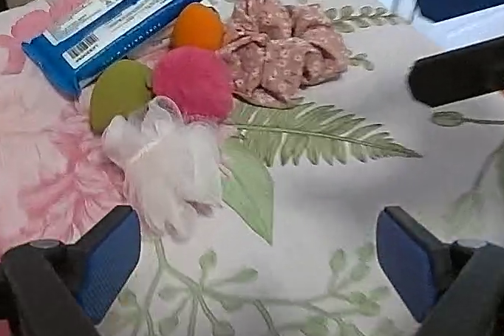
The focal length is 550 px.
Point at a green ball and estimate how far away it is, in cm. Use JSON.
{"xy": [119, 89], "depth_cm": 35.7}
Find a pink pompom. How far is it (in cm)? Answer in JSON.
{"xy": [193, 82], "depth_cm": 35.8}
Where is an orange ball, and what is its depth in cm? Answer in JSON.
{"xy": [199, 26], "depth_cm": 39.7}
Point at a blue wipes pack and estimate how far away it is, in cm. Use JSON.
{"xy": [114, 26], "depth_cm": 39.7}
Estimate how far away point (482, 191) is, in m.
0.356
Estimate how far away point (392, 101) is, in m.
0.414
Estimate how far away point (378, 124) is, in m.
0.395
